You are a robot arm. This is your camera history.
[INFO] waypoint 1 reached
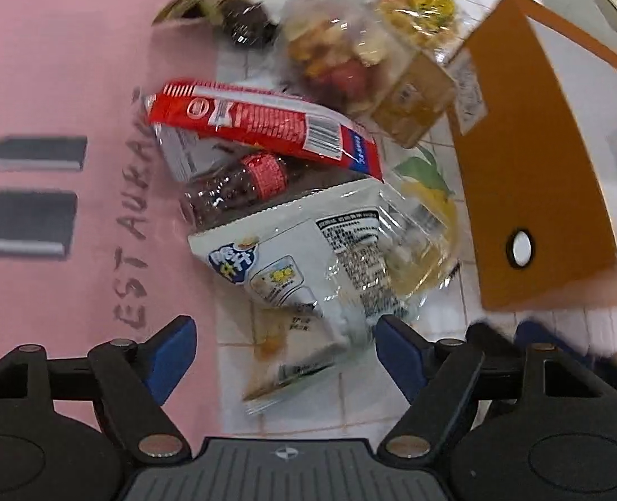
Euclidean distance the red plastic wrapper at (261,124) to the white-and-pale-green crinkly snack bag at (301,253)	8.1 cm
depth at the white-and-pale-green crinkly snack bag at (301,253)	18.9 cm
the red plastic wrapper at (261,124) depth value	22.1 cm
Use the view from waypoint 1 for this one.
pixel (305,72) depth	25.7 cm
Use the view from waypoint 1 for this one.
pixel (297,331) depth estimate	18.5 cm
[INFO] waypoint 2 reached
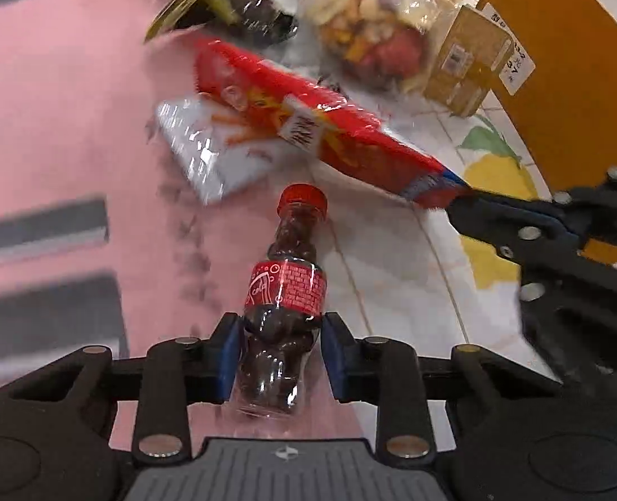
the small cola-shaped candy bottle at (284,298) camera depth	14.2 cm
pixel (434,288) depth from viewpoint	19.9 cm
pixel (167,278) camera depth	17.0 cm
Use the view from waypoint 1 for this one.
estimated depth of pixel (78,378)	8.4 cm
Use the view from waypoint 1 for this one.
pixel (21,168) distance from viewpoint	20.4 cm
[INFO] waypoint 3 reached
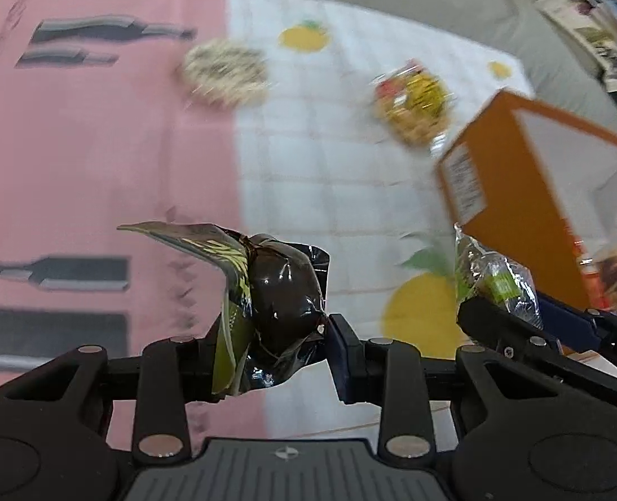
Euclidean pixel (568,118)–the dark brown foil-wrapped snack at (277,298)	35.7 cm
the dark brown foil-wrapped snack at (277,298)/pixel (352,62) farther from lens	Pixel (352,62)
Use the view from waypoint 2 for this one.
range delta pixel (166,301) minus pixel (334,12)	-3.1 cm
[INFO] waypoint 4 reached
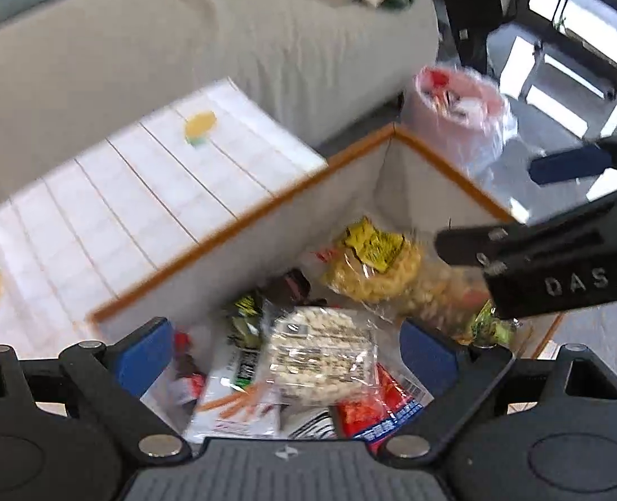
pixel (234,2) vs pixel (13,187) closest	Pixel (13,187)
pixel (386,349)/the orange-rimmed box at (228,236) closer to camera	The orange-rimmed box at (228,236)
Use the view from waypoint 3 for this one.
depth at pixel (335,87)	39.8 cm
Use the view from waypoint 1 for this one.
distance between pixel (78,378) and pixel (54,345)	12.8 cm
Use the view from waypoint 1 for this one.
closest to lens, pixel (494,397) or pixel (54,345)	Pixel (494,397)
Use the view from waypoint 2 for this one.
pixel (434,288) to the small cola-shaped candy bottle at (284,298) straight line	9.0 cm
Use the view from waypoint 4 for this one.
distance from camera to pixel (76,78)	53.0 cm
